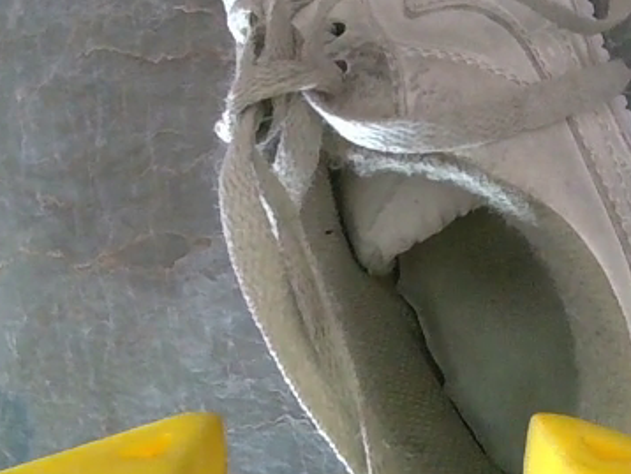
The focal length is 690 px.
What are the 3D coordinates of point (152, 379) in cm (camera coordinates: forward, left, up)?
(33.3, 7.5, -6.6)

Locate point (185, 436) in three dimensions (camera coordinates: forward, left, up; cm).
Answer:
(8.5, 1.5, -2.4)

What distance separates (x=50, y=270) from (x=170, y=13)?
6.07 inches

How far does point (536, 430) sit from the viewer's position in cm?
8.8

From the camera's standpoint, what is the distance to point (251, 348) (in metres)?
0.29

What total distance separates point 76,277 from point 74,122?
78 millimetres

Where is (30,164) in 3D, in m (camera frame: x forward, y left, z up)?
(0.373, 0.149, 0.039)

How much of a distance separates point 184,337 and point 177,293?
0.02 metres

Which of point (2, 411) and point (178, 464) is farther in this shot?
point (2, 411)

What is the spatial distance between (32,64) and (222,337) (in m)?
0.18

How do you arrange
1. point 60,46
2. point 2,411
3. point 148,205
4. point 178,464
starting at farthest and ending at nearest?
point 2,411, point 60,46, point 148,205, point 178,464

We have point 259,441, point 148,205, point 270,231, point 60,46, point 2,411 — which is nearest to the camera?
point 270,231

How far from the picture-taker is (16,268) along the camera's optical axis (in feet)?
1.28

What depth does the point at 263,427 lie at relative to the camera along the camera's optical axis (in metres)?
0.29

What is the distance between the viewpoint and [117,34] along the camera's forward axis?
1.057 feet

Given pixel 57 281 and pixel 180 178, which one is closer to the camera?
pixel 180 178

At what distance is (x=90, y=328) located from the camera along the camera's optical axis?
35.7cm

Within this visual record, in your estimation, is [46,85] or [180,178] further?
[46,85]

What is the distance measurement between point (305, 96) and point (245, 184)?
2.1 cm

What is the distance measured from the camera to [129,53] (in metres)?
0.32

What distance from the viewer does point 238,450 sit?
30.4cm

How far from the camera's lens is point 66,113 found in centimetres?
35.1

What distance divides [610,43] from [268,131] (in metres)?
0.12
